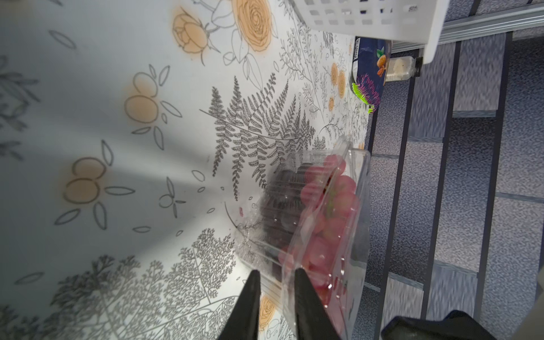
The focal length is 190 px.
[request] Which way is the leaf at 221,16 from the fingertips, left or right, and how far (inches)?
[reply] left 1.2 in
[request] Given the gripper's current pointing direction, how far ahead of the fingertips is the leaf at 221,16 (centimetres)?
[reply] 7.4 cm
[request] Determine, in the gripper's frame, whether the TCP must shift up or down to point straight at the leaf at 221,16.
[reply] up
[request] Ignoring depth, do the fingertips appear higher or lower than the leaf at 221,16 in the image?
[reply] lower
